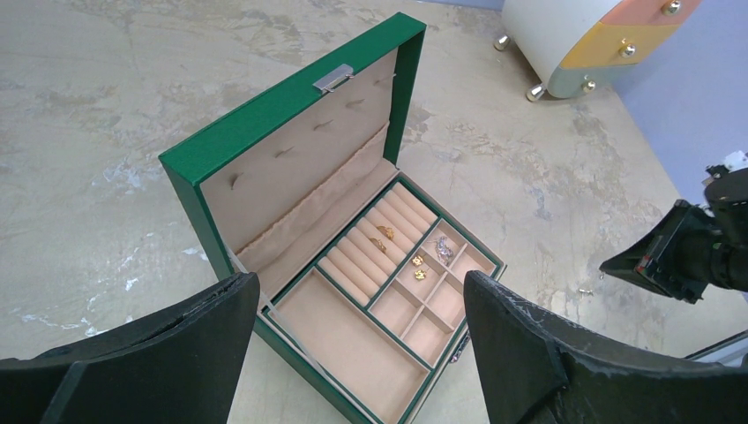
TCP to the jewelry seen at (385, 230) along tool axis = 17.8 cm
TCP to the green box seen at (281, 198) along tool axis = 13.3 cm
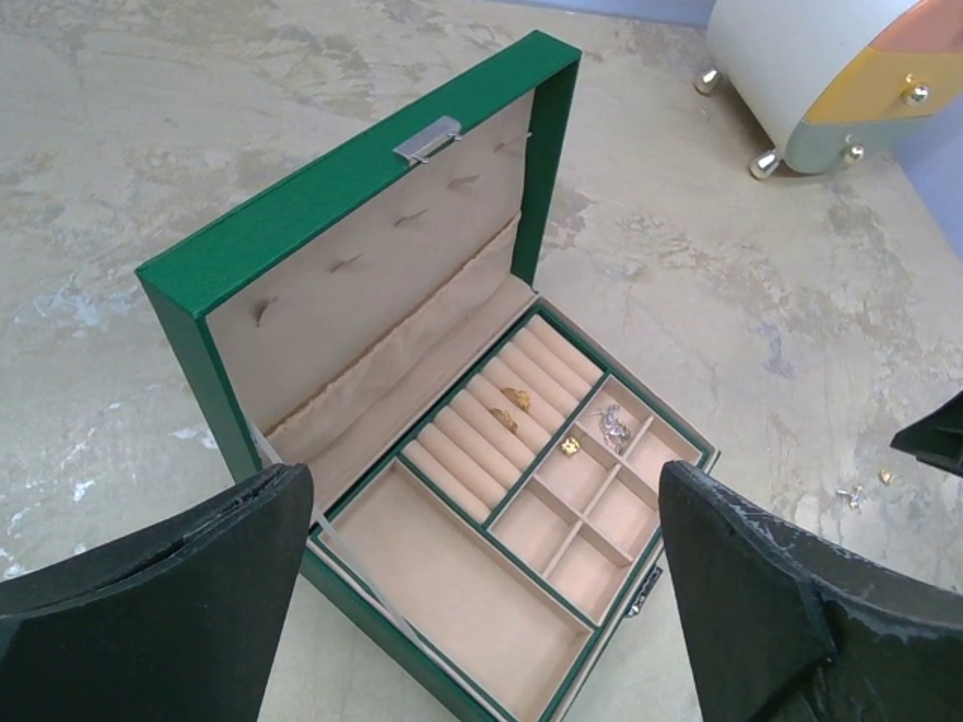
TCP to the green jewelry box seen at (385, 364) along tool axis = 15.4 cm
